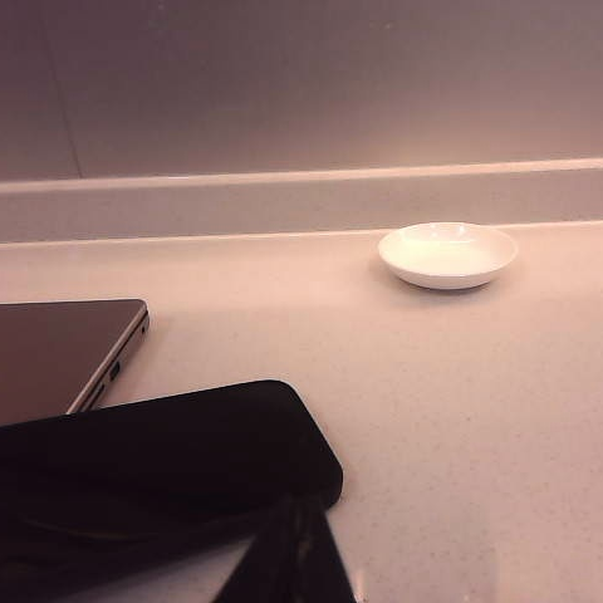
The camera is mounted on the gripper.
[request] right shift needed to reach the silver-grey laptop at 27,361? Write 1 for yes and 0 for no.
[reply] 0
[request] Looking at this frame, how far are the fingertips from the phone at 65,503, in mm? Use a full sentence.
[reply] The gap between the jaw tips and the phone at 65,503 is about 162 millimetres.
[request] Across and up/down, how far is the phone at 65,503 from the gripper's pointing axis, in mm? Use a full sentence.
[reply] The alignment correction needed for the phone at 65,503 in the end effector's frame is 102 millimetres to the left and 97 millimetres down.
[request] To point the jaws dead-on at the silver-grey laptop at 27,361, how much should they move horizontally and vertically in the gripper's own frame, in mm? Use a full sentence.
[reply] In the gripper's own frame, pointing the fingers straight at the silver-grey laptop at 27,361 calls for a shift of 172 millimetres to the left and 107 millimetres down.
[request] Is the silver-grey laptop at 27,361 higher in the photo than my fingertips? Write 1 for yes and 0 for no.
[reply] 1.
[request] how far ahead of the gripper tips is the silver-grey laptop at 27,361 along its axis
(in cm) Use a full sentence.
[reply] The silver-grey laptop at 27,361 lies ahead of the gripper tips, along the gripper axis, by 18.0 centimetres.
